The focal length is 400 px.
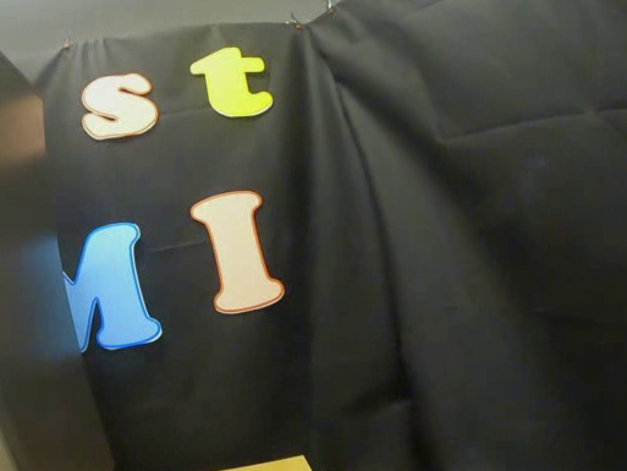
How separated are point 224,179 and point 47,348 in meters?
0.54

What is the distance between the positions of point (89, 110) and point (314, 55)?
56.5 centimetres

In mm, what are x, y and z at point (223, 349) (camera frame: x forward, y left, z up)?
(762, 184, -265)

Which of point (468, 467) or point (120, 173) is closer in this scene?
point (468, 467)

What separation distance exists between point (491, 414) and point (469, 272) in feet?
0.92

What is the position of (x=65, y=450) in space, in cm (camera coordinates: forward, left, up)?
(35.4, 31.0, -30.4)

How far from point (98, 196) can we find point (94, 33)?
57.9 centimetres

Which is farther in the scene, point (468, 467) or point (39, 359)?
point (468, 467)

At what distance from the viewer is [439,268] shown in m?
0.69

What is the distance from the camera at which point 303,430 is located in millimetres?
772

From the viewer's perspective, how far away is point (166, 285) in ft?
2.48

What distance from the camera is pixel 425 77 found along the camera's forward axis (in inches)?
26.91

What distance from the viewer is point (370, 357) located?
30.00 inches

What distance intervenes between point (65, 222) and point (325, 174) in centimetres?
57.0

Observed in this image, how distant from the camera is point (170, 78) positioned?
0.86m

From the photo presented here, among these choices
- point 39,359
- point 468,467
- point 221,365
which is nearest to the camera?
point 39,359

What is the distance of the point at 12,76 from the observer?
42.2 cm

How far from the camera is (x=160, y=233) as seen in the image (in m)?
0.78

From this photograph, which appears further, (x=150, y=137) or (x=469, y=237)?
(x=150, y=137)

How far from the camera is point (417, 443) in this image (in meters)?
0.68

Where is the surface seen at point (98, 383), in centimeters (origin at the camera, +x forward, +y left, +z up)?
(67.8, 44.9, -34.4)

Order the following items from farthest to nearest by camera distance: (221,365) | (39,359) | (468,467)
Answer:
(221,365), (468,467), (39,359)

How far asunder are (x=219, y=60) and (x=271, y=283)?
645mm
